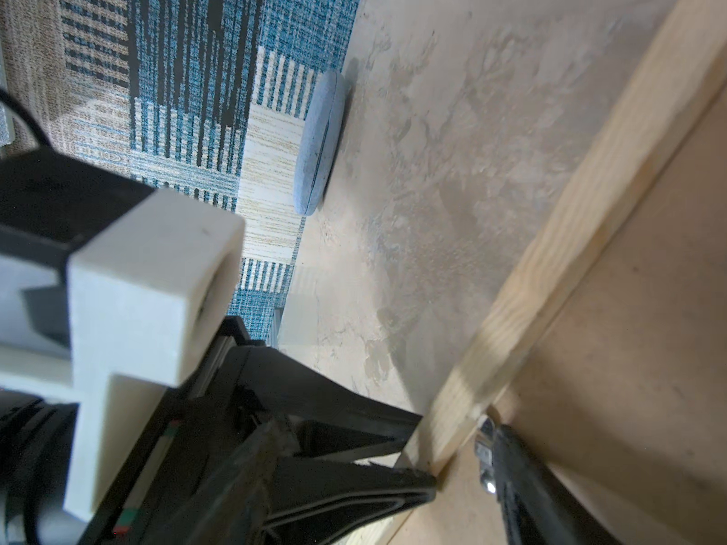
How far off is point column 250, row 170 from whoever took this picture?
About 515 mm
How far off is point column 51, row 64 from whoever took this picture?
About 398 mm
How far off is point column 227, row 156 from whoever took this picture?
About 496 mm
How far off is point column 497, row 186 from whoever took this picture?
About 125 mm
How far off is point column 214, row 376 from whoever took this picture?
About 133 mm
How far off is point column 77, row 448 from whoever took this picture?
About 80 mm
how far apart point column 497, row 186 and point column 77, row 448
About 152 mm
